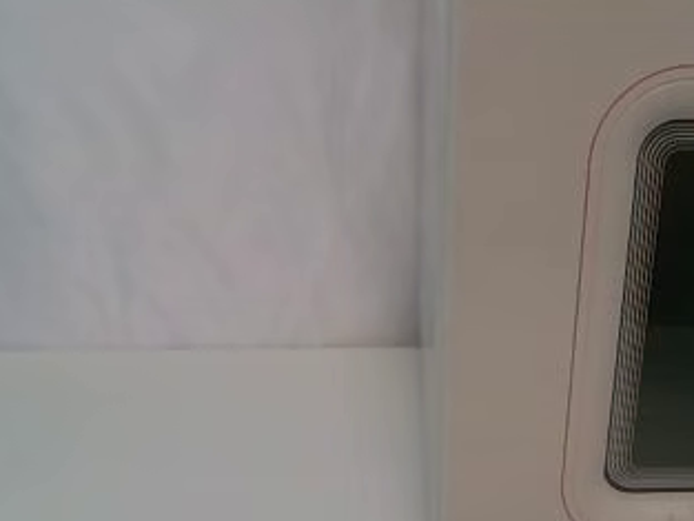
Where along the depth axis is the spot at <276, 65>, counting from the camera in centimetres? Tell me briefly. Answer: In this image, the depth of the spot at <276, 65> is roughly 51.9 cm.
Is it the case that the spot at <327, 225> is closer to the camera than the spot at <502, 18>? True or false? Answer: False
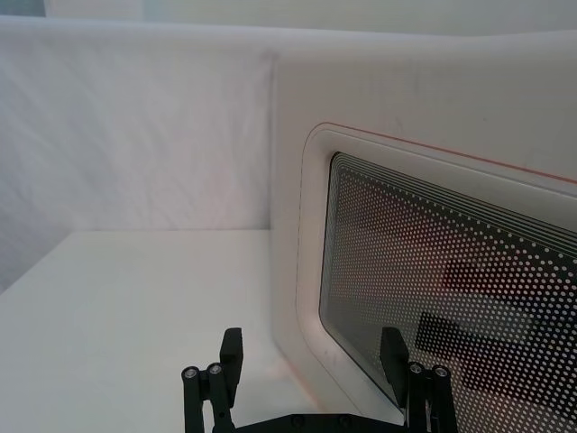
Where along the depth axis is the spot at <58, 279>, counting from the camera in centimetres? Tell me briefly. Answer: In this image, the depth of the spot at <58, 279> is roughly 42.1 cm.
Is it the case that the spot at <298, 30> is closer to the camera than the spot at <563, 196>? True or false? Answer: False
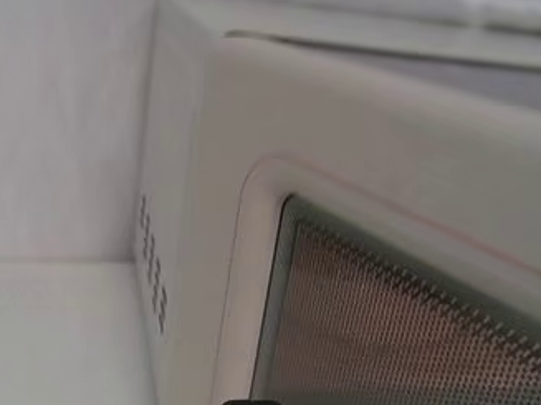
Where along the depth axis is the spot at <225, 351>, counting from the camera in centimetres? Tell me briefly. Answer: In this image, the depth of the spot at <225, 351> is roughly 32.3 cm.
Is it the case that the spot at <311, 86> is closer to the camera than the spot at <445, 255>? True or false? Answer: False
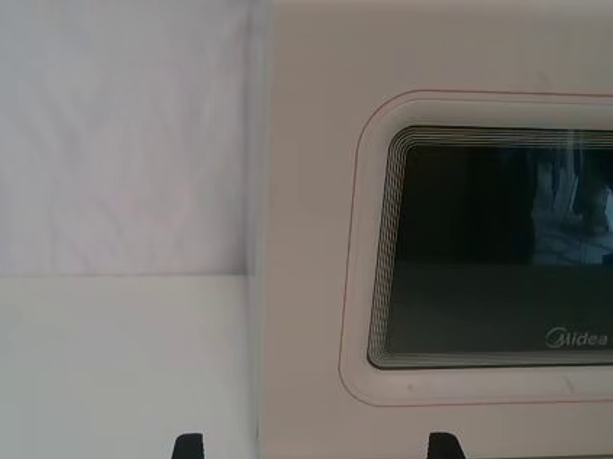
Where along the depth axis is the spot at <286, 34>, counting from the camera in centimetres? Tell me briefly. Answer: In this image, the depth of the spot at <286, 34> is roughly 22.7 cm.
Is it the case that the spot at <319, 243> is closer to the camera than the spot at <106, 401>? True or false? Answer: True
